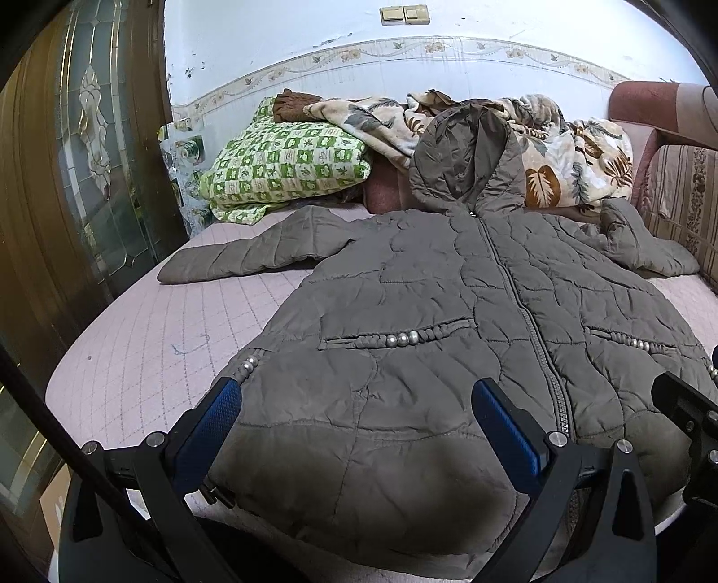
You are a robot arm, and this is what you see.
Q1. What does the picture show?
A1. A grey-brown quilted hooded coat lies spread on a pink quilted bed, with a green checked pillow and a leaf-print blanket behind it and black gripper jaws in front.

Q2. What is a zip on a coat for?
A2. Fastening it closed

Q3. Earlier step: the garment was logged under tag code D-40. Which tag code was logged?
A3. D-40

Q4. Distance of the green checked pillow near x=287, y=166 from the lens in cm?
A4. 61.5 cm

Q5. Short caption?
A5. Hooded coat spread on a bed

